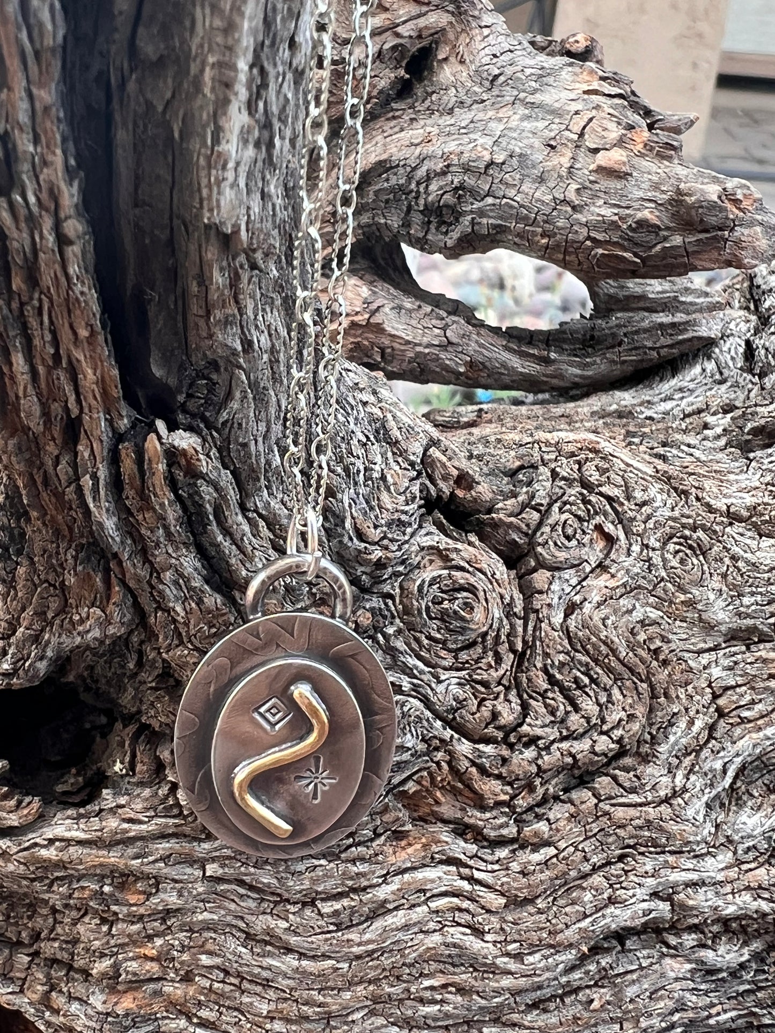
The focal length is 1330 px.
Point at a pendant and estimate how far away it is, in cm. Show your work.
Location: (286, 724)
Endpoints: (264, 856), (315, 555)
Span in the image = sqrt((315 - 264)^2 + (856 - 555)^2) = 305 px
Actual span ≈ 4.2 cm
Distance = focal length * actual span / span in the image = 1330 * 4.2 / 305 = 18.3 cm
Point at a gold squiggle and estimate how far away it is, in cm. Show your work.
Location: (281, 758)
Endpoints: (250, 814), (316, 694)
Span in the image = sqrt((316 - 250)^2 + (814 - 694)^2) = 137 px
Actual span ≈ 1.9 cm
Distance = focal length * actual span / span in the image = 1330 * 1.9 / 137 = 18.4 cm
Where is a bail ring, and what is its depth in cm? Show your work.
Location: (303, 571)
Endpoints: (250, 581), (349, 582)
Span in the image = sqrt((349 - 250)^2 + (582 - 581)^2) = 99 px
Actual span ≈ 1.3 cm
Distance = focal length * actual span / span in the image = 1330 * 1.3 / 99 = 17.5 cm
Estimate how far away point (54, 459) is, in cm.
17.0
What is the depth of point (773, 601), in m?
0.212
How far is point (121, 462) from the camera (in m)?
0.170
